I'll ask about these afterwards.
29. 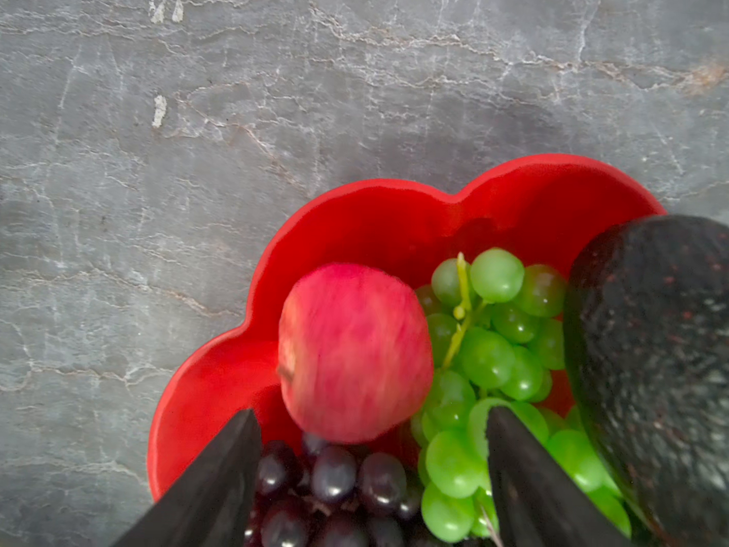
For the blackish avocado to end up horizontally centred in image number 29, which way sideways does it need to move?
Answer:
left
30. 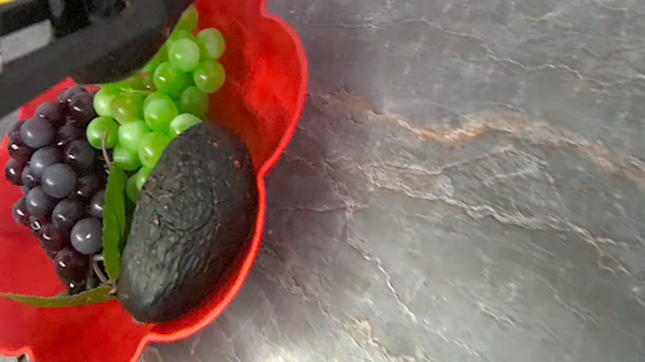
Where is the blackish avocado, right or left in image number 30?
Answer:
left
